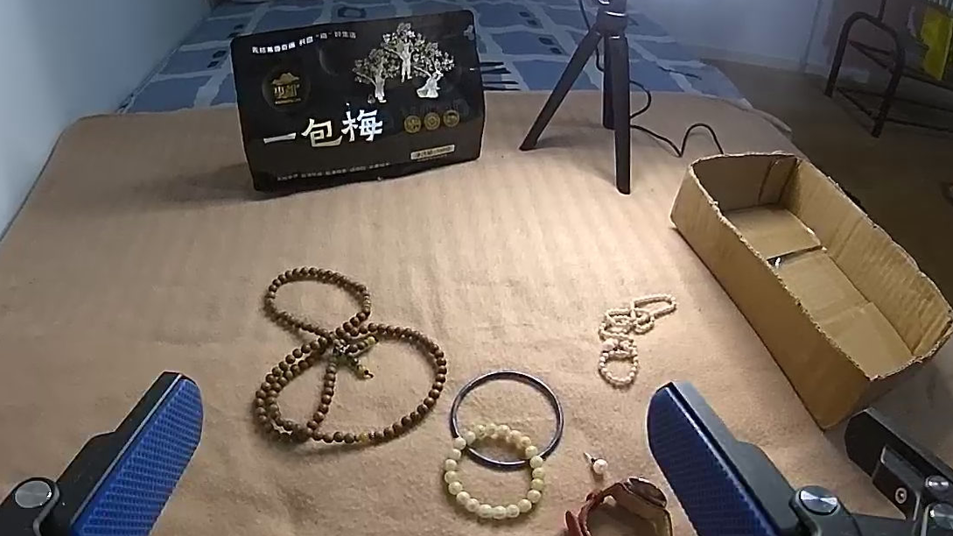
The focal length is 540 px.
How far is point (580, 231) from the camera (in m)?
0.469
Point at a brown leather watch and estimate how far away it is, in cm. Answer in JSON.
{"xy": [634, 495], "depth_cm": 25.9}
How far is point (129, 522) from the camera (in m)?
0.074
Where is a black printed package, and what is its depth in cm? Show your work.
Position in the image: (346, 100)
Endpoints: (239, 115), (480, 83)
Size in the image = sqrt((480 - 239)**2 + (115 - 83)**2) = 243 px
Physical size ~ 23.4 cm
Distance = focal length * physical size / size in the image = 540 * 23.4 / 243 = 52.0 cm
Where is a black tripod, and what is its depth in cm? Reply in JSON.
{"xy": [609, 28], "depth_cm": 48.6}
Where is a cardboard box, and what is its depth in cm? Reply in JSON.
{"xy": [833, 297], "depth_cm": 38.3}
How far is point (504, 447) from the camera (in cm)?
30.5
